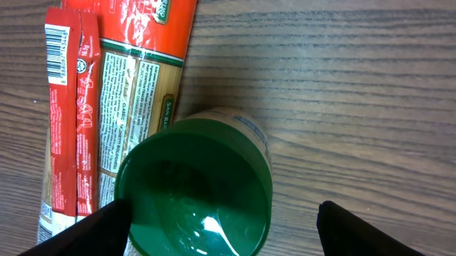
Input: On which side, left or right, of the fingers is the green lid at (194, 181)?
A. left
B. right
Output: A
